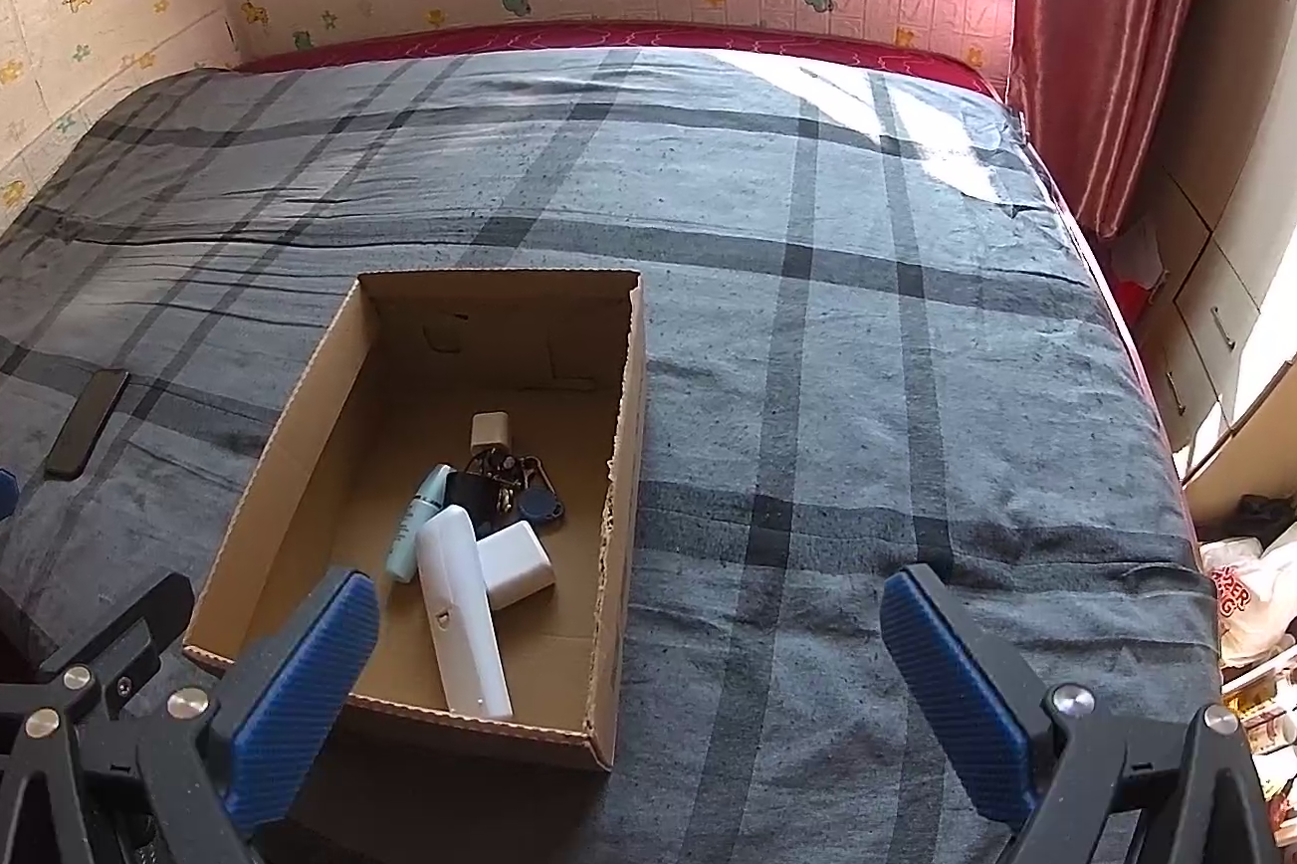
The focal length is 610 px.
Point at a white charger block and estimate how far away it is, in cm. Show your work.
Pixel: (519, 565)
Edge pixels: (496, 532), (527, 597)
Apparent size = √((527 - 496)² + (597 - 532)²) = 72 px
Physical size ≈ 4.5 cm
Depth = focal length × physical size / apparent size = 610 × 4.5 / 72 = 38.1 cm
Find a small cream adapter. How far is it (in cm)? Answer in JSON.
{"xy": [492, 433], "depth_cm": 42.7}
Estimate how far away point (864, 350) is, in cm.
49.9
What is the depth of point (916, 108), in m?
0.796
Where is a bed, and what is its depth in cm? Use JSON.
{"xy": [895, 351], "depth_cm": 49.6}
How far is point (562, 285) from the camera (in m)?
0.415
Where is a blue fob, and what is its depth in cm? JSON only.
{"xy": [540, 507], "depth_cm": 40.5}
